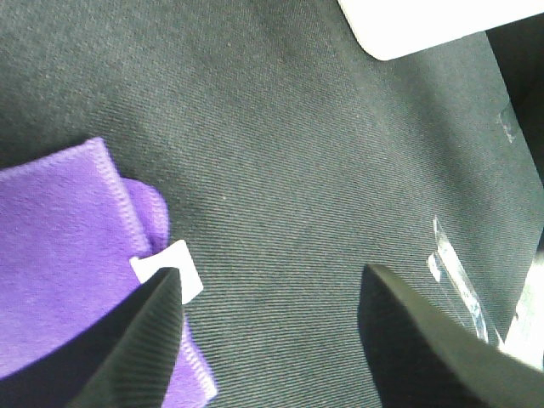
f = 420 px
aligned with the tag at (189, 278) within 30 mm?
no
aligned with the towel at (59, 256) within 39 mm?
no
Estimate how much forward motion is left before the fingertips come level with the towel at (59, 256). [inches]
roughly 2.1 in
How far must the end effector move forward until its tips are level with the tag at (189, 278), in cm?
roughly 8.2 cm
